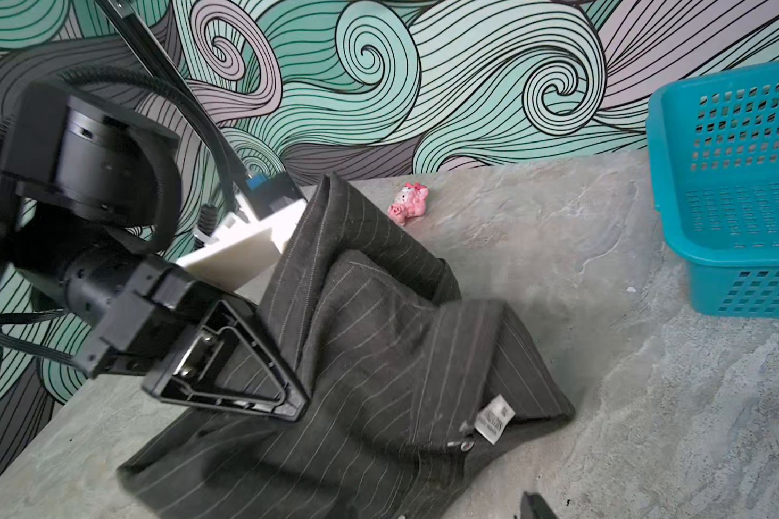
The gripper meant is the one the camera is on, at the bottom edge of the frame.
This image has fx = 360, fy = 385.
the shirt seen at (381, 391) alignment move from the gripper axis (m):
left 0.033; down 0.065
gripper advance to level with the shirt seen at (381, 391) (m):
0.127
